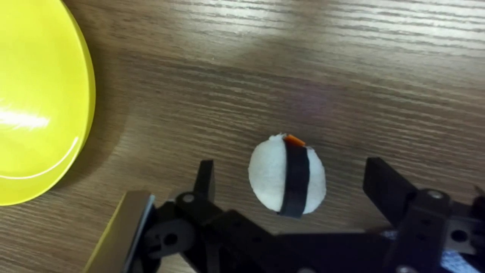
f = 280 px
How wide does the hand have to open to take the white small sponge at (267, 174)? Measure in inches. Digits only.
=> 1.6
